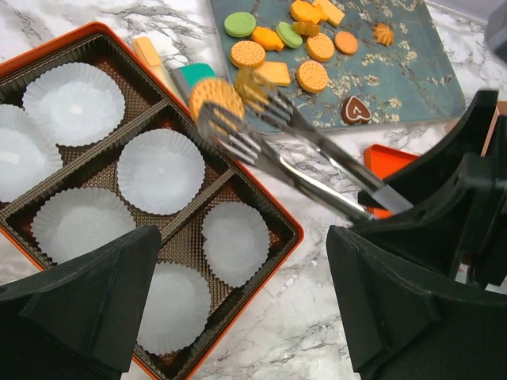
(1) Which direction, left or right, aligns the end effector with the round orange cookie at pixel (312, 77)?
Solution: right
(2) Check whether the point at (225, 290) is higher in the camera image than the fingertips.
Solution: no
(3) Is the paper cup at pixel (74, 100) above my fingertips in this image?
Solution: yes
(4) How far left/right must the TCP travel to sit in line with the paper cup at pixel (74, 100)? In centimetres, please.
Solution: left by 19.6
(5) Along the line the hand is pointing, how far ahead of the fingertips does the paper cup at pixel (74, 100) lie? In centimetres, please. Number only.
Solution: 21.9
